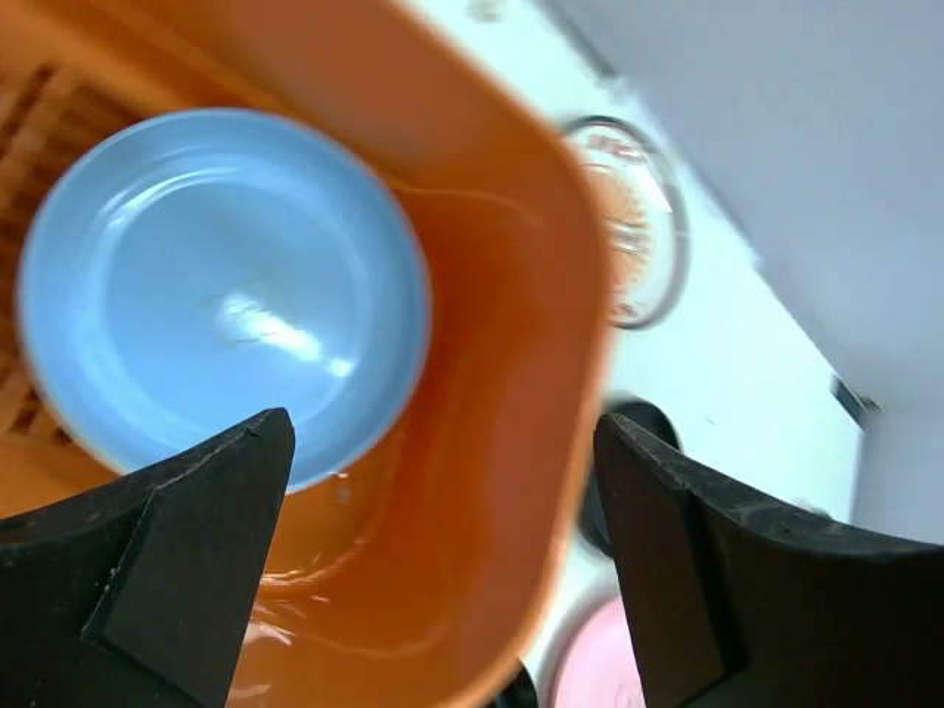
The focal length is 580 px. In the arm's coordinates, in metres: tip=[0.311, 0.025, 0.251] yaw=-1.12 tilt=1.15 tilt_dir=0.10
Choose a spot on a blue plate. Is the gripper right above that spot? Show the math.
Blue plate: pixel (223, 297)
Going straight down, the gripper lands at: (218, 433)
Offset right in the picture ~ -0.004 m
Offset up in the picture ~ 0.075 m
Picture right, in the arm's axes = (cos(yaw), sin(yaw)) = (cos(-1.12), sin(-1.12)) = (0.436, -0.900)
Picture up, in the arm's axes = (-sin(yaw), cos(yaw)) = (0.900, 0.436)
Move = offset right * picture right + offset up * picture up = -0.004 * (0.436, -0.900) + 0.075 * (0.900, 0.436) = (0.066, 0.036) m
Goal = tip + move = (0.311, 0.025) + (0.066, 0.036) = (0.377, 0.061) m
Length of the move = sqrt(0.066**2 + 0.036**2) = 0.075 m
Lined up (within 0.02 m)? 0.075 >= 0.02, so no
